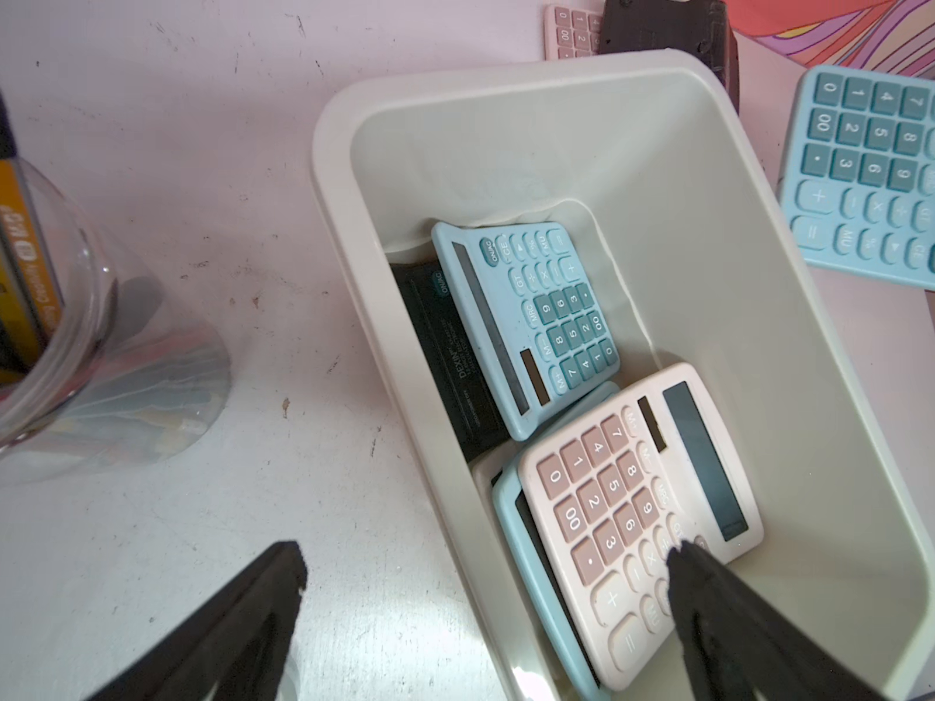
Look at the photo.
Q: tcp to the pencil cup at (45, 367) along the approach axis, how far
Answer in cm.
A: 1.4 cm
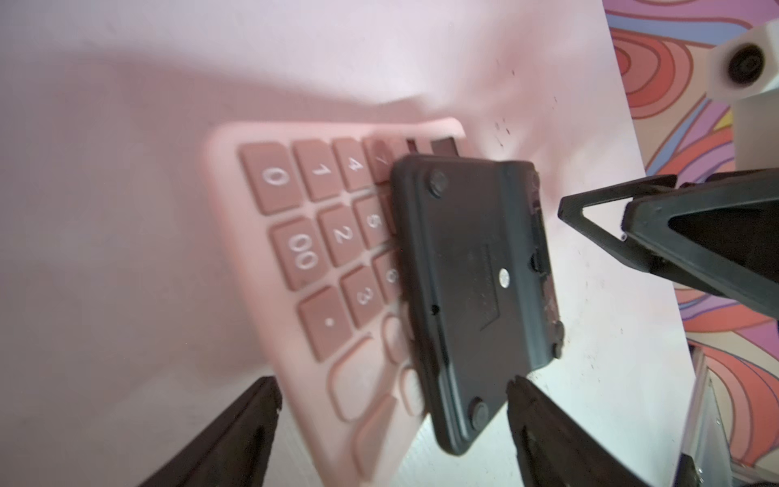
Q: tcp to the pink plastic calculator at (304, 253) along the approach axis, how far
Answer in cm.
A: 1.1 cm
